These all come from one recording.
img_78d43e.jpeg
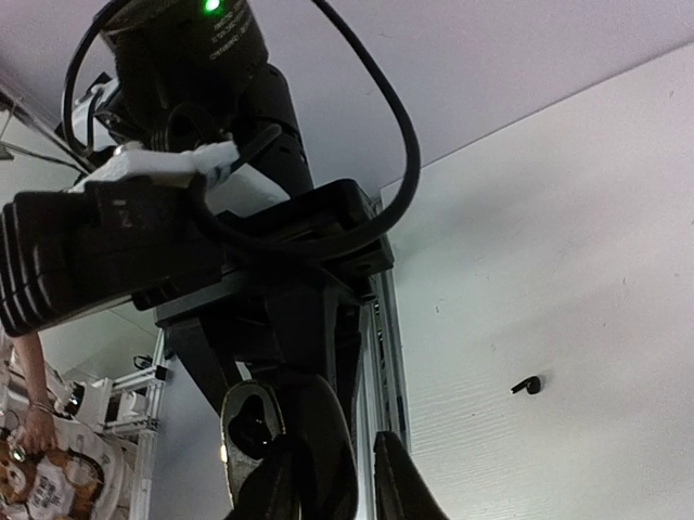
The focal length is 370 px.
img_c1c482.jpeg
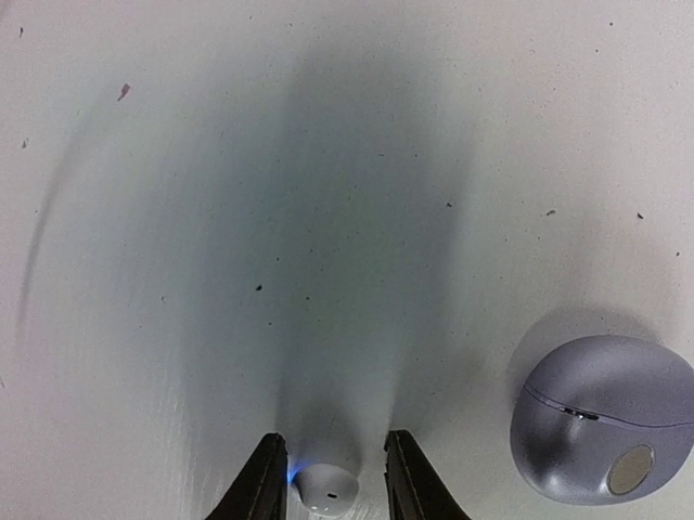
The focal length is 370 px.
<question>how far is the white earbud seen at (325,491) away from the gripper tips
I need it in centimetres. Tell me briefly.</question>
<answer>My estimate: 1.7 centimetres.</answer>
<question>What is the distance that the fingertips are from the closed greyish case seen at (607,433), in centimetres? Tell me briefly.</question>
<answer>approx 7.0 centimetres</answer>
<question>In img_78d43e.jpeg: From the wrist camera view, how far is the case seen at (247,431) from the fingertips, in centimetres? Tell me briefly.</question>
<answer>It's 2.9 centimetres.</answer>
